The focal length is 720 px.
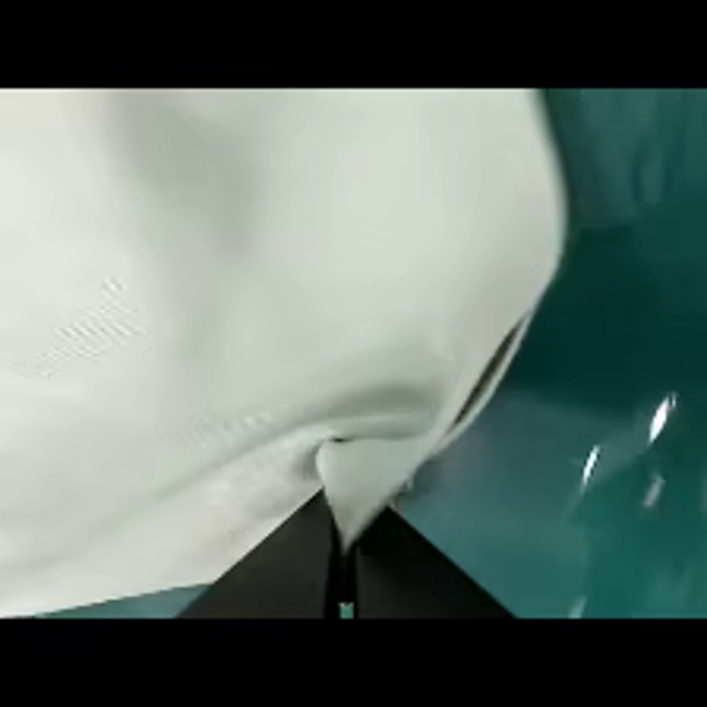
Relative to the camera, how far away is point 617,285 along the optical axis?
14.7 cm

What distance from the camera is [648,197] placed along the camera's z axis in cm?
13.7

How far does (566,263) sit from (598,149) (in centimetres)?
2.3

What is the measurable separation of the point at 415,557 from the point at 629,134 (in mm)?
87

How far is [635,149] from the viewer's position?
5.29 inches

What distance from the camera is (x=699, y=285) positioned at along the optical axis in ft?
0.461

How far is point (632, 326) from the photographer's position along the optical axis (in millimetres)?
149

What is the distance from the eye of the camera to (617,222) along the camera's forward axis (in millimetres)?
141

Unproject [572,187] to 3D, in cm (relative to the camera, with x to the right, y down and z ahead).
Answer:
(5.2, -4.0, 14.1)

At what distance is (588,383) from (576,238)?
33mm

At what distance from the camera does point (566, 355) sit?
158 mm

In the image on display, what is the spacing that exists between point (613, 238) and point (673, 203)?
0.039 ft

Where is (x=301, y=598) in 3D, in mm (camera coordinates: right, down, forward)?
(-1, 31, 110)

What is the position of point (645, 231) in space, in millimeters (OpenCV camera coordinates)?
(65, -31, 140)

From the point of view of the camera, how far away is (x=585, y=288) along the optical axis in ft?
0.490

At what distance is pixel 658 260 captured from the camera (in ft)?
0.464

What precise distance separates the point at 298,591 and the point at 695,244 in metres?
0.099
